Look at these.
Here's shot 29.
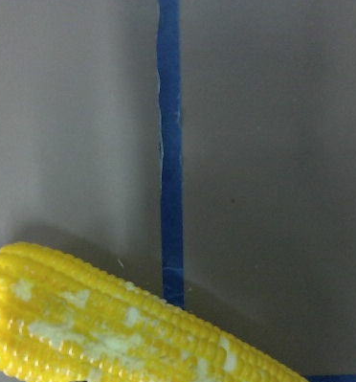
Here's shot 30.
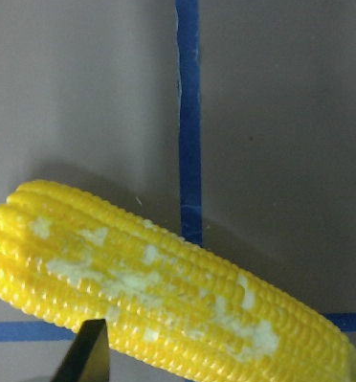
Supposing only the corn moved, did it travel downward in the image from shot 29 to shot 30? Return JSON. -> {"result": "no"}
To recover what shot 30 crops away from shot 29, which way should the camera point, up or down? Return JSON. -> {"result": "up"}
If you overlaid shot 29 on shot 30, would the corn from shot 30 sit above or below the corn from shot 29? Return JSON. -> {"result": "above"}
